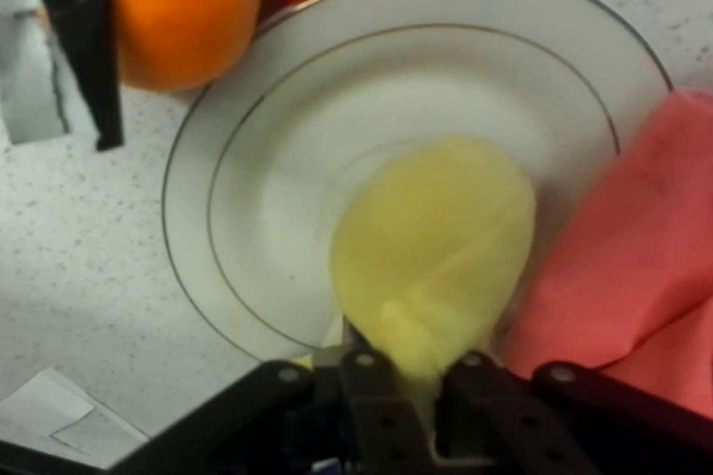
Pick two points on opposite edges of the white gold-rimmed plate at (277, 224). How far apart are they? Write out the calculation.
Physical size ≈ 14.2 cm
Edges: (164, 235), (644, 42)
Size in pixels = √((644 − 164)² + (235 − 42)²) = 517 px
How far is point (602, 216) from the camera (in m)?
0.155
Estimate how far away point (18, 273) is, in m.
0.213
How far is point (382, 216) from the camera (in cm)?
14.0
